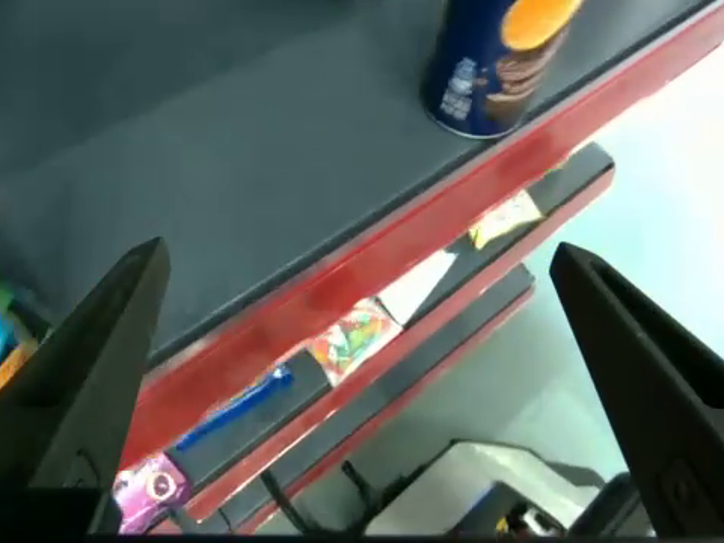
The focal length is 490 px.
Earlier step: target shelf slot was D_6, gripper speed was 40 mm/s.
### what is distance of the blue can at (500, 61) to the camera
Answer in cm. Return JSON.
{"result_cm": 27.1}

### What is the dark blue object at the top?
It is a dark blue cylindrical can with an orange and brown picture on it.

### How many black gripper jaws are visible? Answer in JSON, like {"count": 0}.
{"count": 2}

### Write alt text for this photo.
A robot gripper's view over dark shelves with red edges, holding a blue can and colorful packets.

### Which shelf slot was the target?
Slot D_6

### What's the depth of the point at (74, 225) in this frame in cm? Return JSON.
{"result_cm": 25.4}

